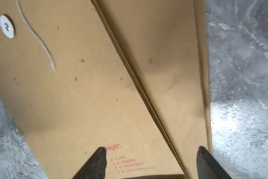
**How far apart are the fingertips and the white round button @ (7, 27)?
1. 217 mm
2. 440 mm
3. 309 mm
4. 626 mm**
1.

